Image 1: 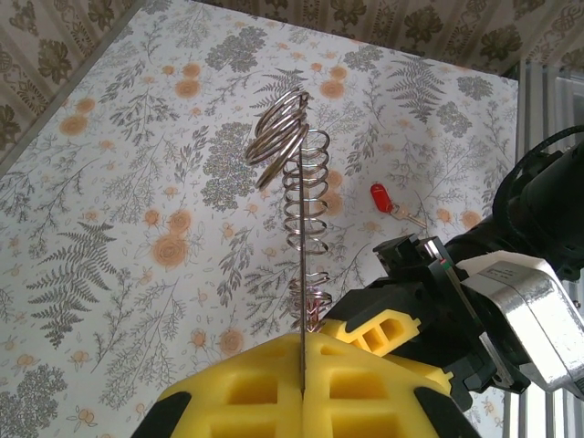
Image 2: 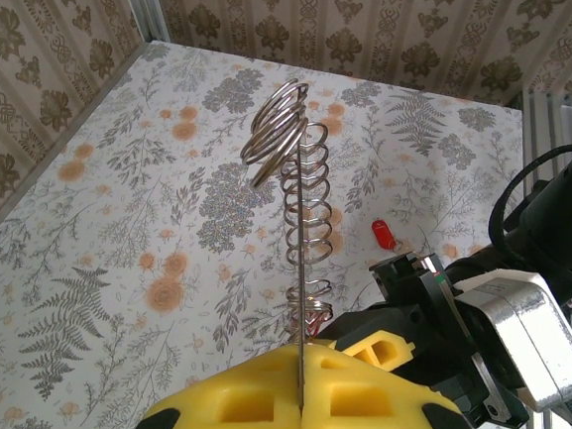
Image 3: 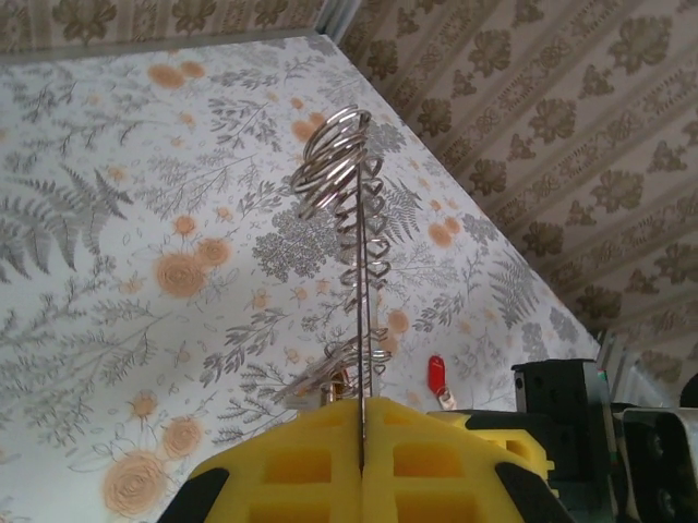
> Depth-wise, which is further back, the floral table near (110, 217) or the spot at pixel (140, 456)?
the floral table near (110, 217)
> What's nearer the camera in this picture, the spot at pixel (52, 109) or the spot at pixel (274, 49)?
the spot at pixel (52, 109)
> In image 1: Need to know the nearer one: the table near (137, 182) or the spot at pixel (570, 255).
the spot at pixel (570, 255)
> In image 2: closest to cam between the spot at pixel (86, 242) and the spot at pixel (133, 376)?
the spot at pixel (133, 376)
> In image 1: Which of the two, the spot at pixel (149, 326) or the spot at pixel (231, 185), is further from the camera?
the spot at pixel (231, 185)
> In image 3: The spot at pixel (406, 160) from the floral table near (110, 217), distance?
434mm
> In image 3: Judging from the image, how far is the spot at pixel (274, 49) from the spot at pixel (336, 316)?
437mm
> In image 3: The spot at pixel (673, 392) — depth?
698mm
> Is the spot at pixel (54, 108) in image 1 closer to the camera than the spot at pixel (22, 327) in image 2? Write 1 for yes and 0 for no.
0
